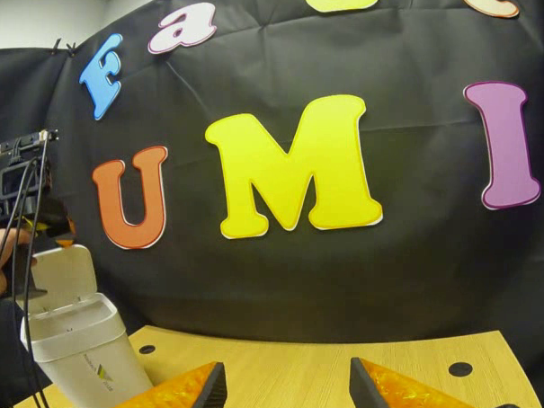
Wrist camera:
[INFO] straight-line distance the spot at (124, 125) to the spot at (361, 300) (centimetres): 83.5
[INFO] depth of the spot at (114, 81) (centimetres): 76.3
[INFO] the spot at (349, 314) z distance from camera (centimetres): 59.9
